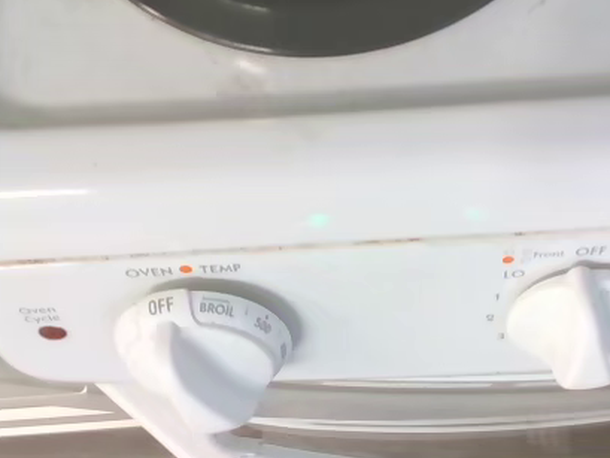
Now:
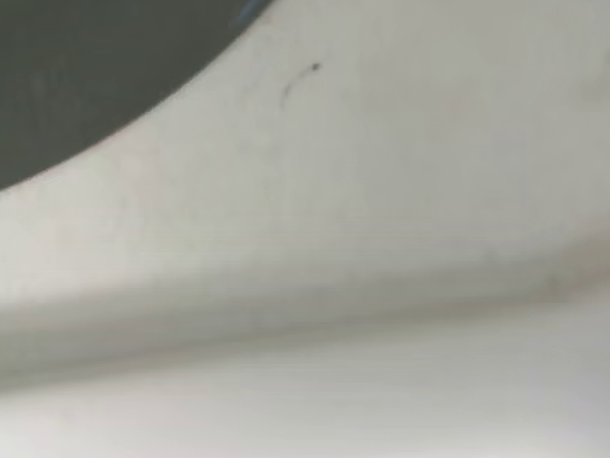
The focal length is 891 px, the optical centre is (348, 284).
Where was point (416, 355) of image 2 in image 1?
[579, 108]
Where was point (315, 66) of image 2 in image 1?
[541, 0]
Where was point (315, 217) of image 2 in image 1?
[536, 61]
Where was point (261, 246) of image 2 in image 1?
[513, 71]
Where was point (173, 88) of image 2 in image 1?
[483, 5]
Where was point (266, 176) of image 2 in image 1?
[517, 43]
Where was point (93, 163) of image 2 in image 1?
[447, 32]
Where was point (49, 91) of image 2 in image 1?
[435, 2]
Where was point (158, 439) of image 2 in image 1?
[475, 129]
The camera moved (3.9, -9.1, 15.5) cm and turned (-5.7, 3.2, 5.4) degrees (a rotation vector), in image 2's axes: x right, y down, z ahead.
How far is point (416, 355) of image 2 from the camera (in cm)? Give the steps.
Same point in image 1: (579, 108)
Lens distortion: small
Without the rotation = (579, 108) rotated by (5.7, -3.2, -5.4) degrees = (510, -2)
Parallax in y = -2 - 355 = -357 px
Pixels from centre = -2 - 284 = -286 px
Depth = (focal length * move down - pixels from centre * move ahead) / parallax = (891 * (-9.1) - (-286) * 15.5) / (-357) = (-8108.1 - (-4433)) / (-357) = -3675.1 / (-357) = 10.3 cm
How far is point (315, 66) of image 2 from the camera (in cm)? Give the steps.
Same point in image 1: (541, 0)
Lens distortion: small
Without the rotation = (541, 0) rotated by (5.7, -3.2, -5.4) degrees = (463, -113)
Parallax in y = -113 - 66 = -179 px
Pixels from centre = -113 - 284 = -397 px
Depth = (focal length * move down - pixels from centre * move ahead) / parallax = (891 * (-9.1) - (-397) * 15.5) / (-179) = (-8108.1 - (-6153.5)) / (-179) = -1954.6 / (-179) = 10.9 cm
